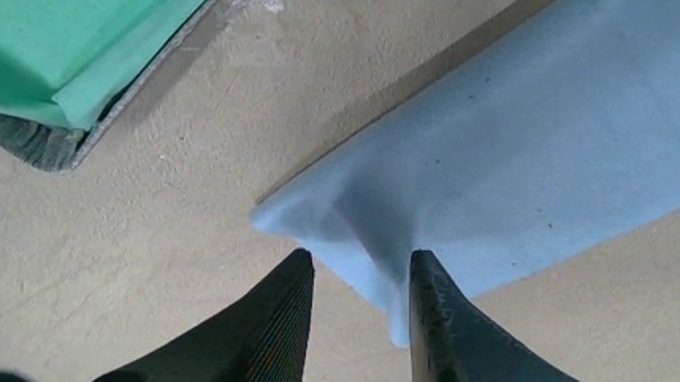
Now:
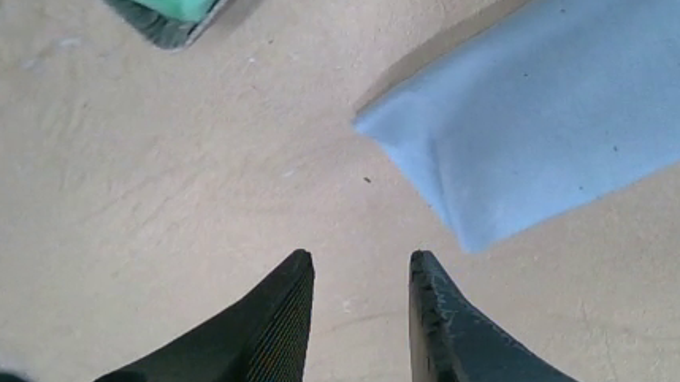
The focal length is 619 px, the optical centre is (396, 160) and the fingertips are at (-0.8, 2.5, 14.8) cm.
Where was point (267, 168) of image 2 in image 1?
[197, 262]
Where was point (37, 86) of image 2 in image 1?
out of view
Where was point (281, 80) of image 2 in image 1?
[200, 175]
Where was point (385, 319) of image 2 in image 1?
out of view
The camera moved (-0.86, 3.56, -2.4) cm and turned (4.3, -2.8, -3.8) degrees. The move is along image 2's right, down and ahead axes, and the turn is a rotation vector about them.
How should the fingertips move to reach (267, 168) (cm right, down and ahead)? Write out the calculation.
Same point in image 1: (197, 262)
Lens distortion: small
Without the rotation = (197, 262) rotated by (-4.3, 2.8, 3.8) degrees = (219, 296)
Parallax in y = 296 − 168 = 128 px
Pixels from centre = 296 − 160 = 136 px
Depth = (focal length × move down − pixels from centre × move ahead) ÷ parallax = (619 × 3.56 − 136 × (-2.4)) ÷ 128 = (2203.64 − (-326.4)) ÷ 128 = 2530.04 ÷ 128 = 19.8 cm
Right of the camera = (x − centre x) × depth ÷ focal length = (267 − 396) × 19.8 ÷ 619 = -4.1 cm
Down from the camera = (y − centre y) × depth ÷ focal length = (168 − 160) × 19.8 ÷ 619 = 0.3 cm
From the fingertips = (right, down, depth) − fingertips = (-4.1, 0.3, 19.8) − (-0.8, 2.5, 14.8) = (-3.3, -2.2, 5.0) cm
If I closed now, would that point be between the fingertips? no
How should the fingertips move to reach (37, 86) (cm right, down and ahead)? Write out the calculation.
Same point in image 1: out of view, so can't triangulate
Estimated depth ≈ 19.1 cm
Right of the camera = (x − centre x) × depth ÷ focal length = (37 − 396) × 19.1 ÷ 619 = -11.1 cm
Down from the camera = (y − centre y) × depth ÷ focal length = (86 − 160) × 19.1 ÷ 619 = -2.3 cm
From the fingertips = (right, down, depth) − fingertips = (-11.1, -2.3, 19.1) − (-0.8, 2.5, 14.8) = (-10.3, -4.8, 4.3) cm
If I closed now, would that point be between the fingertips? no
